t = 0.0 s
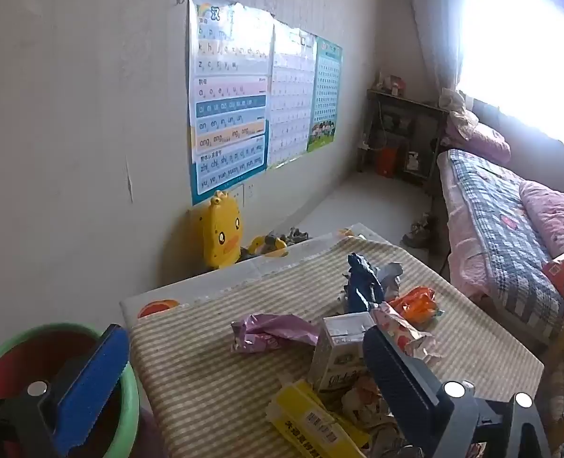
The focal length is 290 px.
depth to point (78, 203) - 457 millimetres.
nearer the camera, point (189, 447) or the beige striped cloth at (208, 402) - Point (189, 447).
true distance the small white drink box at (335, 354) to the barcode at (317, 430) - 82 millimetres.
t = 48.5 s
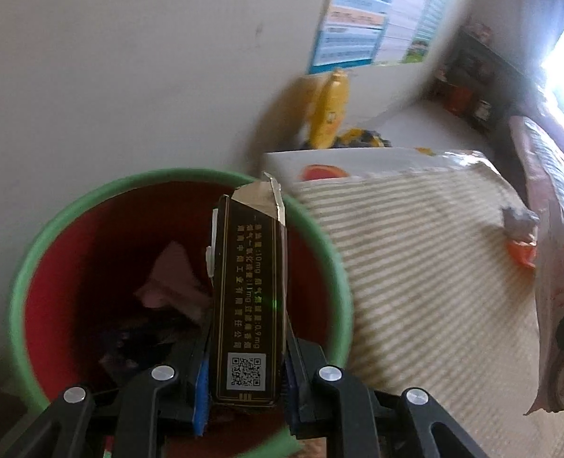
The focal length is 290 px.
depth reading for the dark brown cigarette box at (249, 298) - 91 millimetres.
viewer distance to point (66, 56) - 215 millimetres.
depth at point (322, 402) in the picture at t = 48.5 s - 69 millimetres.
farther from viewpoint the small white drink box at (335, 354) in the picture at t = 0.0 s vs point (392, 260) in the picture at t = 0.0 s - Point (392, 260) in the picture at t = 0.0 s.
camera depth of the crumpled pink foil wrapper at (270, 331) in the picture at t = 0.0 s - 351 millimetres.
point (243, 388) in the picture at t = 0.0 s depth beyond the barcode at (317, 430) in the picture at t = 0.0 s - 65 millimetres.
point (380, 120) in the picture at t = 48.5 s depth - 1347 millimetres.
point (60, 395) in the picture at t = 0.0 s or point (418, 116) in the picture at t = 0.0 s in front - Point (60, 395) in the picture at t = 0.0 s.
